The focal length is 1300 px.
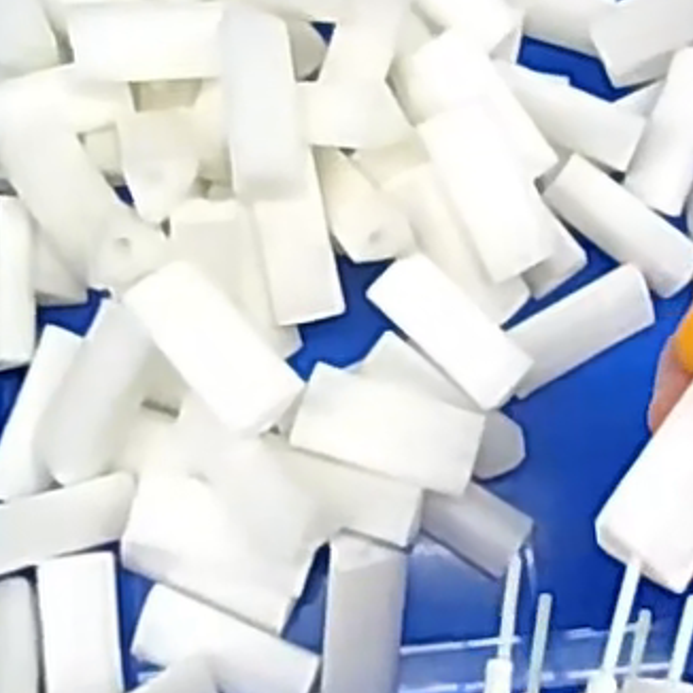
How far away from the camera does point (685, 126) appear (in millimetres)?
351

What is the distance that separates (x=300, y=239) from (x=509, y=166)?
0.057 metres

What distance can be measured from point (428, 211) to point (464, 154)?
0.058ft

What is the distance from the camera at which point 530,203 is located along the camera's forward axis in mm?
327

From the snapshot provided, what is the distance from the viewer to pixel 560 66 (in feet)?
1.246

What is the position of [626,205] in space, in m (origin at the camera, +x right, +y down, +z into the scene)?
(0.077, -0.039, 0.352)

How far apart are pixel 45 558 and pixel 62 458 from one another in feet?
0.080

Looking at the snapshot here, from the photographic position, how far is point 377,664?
0.319 m

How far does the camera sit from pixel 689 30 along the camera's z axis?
0.348 meters

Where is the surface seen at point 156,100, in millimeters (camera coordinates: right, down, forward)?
(-53, -69, 365)

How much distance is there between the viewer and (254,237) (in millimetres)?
335

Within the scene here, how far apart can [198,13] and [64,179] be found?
5.7cm

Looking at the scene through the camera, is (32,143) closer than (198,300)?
No

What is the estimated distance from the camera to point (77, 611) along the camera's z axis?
0.329 m

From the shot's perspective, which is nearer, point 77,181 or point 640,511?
point 640,511

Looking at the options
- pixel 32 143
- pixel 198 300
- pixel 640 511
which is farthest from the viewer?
pixel 32 143

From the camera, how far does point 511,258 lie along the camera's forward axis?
32.8cm

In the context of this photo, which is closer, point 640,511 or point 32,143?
point 640,511

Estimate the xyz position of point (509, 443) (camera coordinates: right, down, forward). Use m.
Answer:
(0.042, 0.025, 0.337)

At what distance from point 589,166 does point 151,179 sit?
12.0 cm

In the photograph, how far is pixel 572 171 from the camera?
352mm

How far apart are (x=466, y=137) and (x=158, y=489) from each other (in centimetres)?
11.7

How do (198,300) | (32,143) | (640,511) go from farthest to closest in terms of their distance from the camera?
(32,143) → (198,300) → (640,511)
